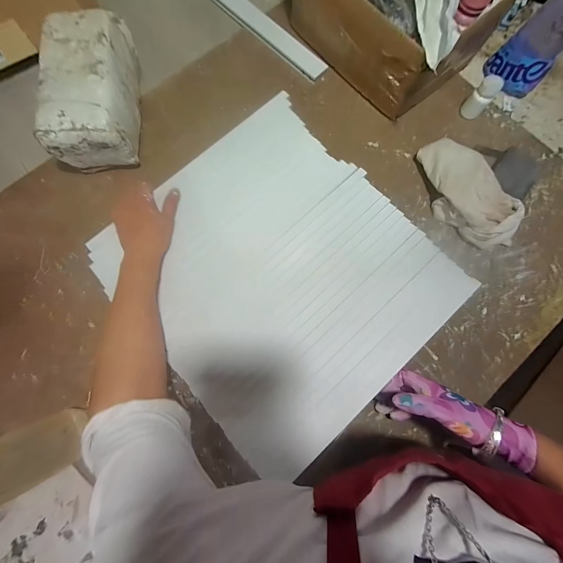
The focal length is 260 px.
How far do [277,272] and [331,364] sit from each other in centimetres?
16.2

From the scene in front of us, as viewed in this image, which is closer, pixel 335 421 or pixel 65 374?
pixel 335 421

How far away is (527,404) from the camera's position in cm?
131.4

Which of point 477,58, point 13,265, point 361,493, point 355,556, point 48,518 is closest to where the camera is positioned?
point 355,556

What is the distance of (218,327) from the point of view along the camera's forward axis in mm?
386

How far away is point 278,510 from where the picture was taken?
0.752ft

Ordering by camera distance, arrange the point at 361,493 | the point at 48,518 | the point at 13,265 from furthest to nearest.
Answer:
the point at 13,265
the point at 48,518
the point at 361,493

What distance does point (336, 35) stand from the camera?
0.475m

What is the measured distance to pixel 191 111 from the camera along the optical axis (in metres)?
0.502

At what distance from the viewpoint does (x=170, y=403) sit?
29.9 cm

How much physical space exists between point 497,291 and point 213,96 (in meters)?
0.642

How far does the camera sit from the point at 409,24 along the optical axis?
0.413 meters

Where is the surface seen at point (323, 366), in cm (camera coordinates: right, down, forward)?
(6.3, 12.6, 38.4)

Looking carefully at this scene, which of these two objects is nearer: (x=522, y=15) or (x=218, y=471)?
(x=218, y=471)

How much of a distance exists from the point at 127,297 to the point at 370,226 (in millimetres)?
373

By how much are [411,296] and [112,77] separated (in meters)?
0.583

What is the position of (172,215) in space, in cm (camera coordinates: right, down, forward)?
(-17.3, -10.4, 40.8)

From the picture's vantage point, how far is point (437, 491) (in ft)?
0.754

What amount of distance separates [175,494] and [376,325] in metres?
0.315

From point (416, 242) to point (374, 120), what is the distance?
0.273m

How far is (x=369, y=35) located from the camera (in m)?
0.421

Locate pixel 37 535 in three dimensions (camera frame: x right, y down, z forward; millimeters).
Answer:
(-358, 372, 378)

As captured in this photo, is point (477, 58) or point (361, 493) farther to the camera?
point (477, 58)
